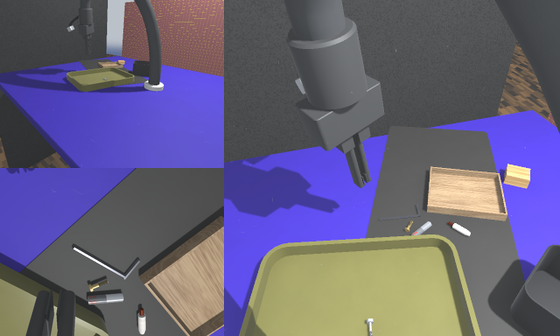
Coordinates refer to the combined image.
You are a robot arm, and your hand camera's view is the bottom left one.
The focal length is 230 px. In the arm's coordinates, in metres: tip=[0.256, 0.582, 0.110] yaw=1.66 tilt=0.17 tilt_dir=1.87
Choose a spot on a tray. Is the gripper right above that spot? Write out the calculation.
Tray: at (199, 280)
Where the gripper would land: (50, 238)
Offset right in the image ≈ 0.190 m
Offset up in the image ≈ -0.071 m
Image right, in the arm's axes = (cos(yaw), sin(yaw)) = (cos(1.66), sin(1.66)) = (-0.089, 0.996)
Image up, in the arm's axes = (-sin(yaw), cos(yaw)) = (-0.996, -0.089)
Move = offset right × image right + offset up × image up = 0.190 × (-0.089, 0.996) + (-0.071) × (-0.996, -0.089) = (0.054, 0.196) m
Goal = tip + move = (0.256, 0.582) + (0.054, 0.196) = (0.310, 0.778) m
Length of the move = √(0.054² + 0.196²) = 0.203 m
Lined up (within 0.02 m)? 0.203 ≥ 0.02, so no
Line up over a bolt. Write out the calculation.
Bolt: at (96, 285)
Where the gripper would land: (50, 238)
Offset right in the image ≈ 0.050 m
Offset up in the image ≈ -0.061 m
Image right, in the arm's axes = (cos(yaw), sin(yaw)) = (cos(1.66), sin(1.66)) = (-0.089, 0.996)
Image up, in the arm's axes = (-sin(yaw), cos(yaw)) = (-0.996, -0.089)
Move = offset right × image right + offset up × image up = 0.050 × (-0.089, 0.996) + (-0.061) × (-0.996, -0.089) = (0.056, 0.055) m
Goal = tip + move = (0.256, 0.582) + (0.056, 0.055) = (0.312, 0.637) m
Length of the move = √(0.056² + 0.055²) = 0.078 m
Lined up already (within 0.02 m)? 0.078 ≥ 0.02, so no
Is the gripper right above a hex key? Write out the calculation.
Hex key: at (106, 265)
Where the gripper would land: (50, 238)
Offset right in the image ≈ 0.061 m
Offset up in the image ≈ -0.036 m
Image right, in the arm's axes = (cos(yaw), sin(yaw)) = (cos(1.66), sin(1.66)) = (-0.089, 0.996)
Image up, in the arm's axes = (-sin(yaw), cos(yaw)) = (-0.996, -0.089)
Move = offset right × image right + offset up × image up = 0.061 × (-0.089, 0.996) + (-0.036) × (-0.996, -0.089) = (0.030, 0.064) m
Goal = tip + move = (0.256, 0.582) + (0.030, 0.064) = (0.286, 0.646) m
Length of the move = √(0.030² + 0.064²) = 0.071 m
Lined up (within 0.02 m)? 0.071 ≥ 0.02, so no
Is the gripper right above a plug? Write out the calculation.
Plug: at (141, 321)
Where the gripper would land: (50, 238)
Offset right in the image ≈ 0.113 m
Offset up in the image ≈ -0.124 m
Image right, in the arm's axes = (cos(yaw), sin(yaw)) = (cos(1.66), sin(1.66)) = (-0.089, 0.996)
Image up, in the arm's axes = (-sin(yaw), cos(yaw)) = (-0.996, -0.089)
Move = offset right × image right + offset up × image up = 0.113 × (-0.089, 0.996) + (-0.124) × (-0.996, -0.089) = (0.113, 0.124) m
Goal = tip + move = (0.256, 0.582) + (0.113, 0.124) = (0.369, 0.706) m
Length of the move = √(0.113² + 0.124²) = 0.168 m
Lined up (within 0.02 m)? 0.168 ≥ 0.02, so no
